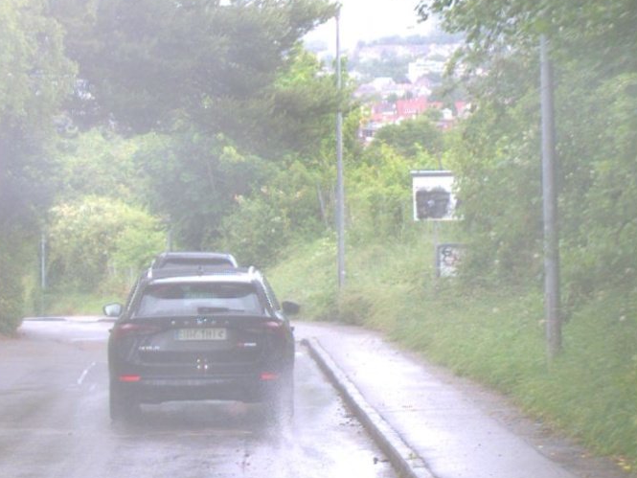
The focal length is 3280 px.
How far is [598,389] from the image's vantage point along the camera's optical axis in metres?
26.1

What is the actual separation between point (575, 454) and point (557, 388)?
19.2 ft

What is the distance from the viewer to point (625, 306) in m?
29.3

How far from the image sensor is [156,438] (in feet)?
97.6

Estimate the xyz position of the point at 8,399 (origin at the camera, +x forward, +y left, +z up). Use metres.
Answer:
(32.92, 3.12, -1.61)

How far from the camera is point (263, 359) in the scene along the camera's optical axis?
1171 inches

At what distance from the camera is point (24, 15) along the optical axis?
36.4 meters

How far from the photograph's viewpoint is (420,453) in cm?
2472

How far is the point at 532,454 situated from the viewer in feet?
73.5

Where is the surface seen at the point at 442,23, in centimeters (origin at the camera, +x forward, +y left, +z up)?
(2423, -91, 158)

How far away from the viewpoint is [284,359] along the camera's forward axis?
97.6 ft

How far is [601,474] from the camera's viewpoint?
2030cm

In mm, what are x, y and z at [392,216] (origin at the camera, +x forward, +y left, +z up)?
(77460, -1746, 521)
